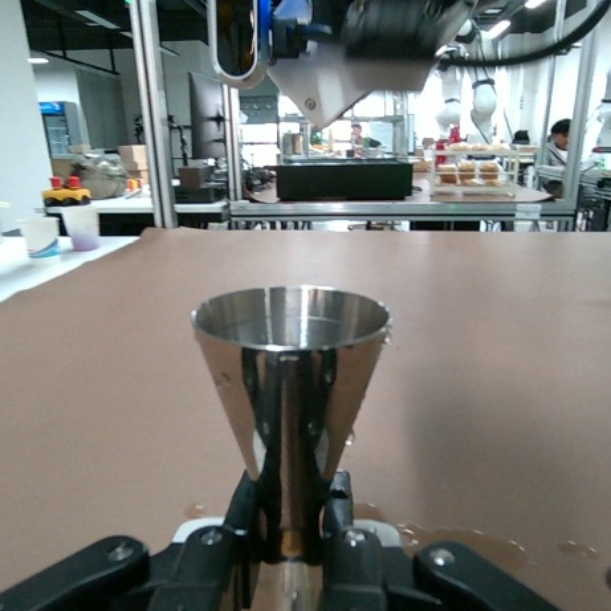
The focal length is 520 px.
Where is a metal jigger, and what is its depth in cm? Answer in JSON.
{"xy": [292, 351], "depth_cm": 9.6}
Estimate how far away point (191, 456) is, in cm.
35.6
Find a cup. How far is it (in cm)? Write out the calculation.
Location: (80, 218)
Edges: (67, 230), (98, 226)
Apparent span = √((98 − 67)² + (230 − 226)²) = 31 px
Real span ≈ 6.3 cm
Distance = focal length × real span / apparent span = 520 × 6.3 / 31 = 105.7 cm
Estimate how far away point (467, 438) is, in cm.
37.4
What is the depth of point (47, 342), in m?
0.563
